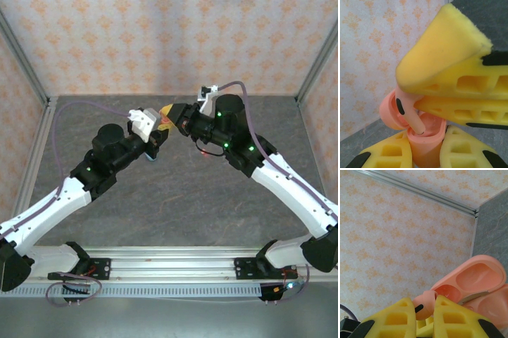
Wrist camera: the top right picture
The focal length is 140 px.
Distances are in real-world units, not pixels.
Prompt: How long would a straight line from point (373, 76) to point (456, 98) be?
Response: That's roughly 54.9 cm.

Prompt: What's the z-distance of point (401, 139) from the camera?
Response: The camera is 7.4 cm from point (401, 139).

Prompt: Camera distance of the salmon-pink charging case @ (427, 146)?
Response: Estimated at 6.8 cm.

Prompt: Could you estimate how far point (397, 121) is from the camera?
Response: The depth is 7.0 cm.

Prompt: Please verify whether the lens is less than 31 cm from point (359, 127). Reply YES or NO.
Response: NO.

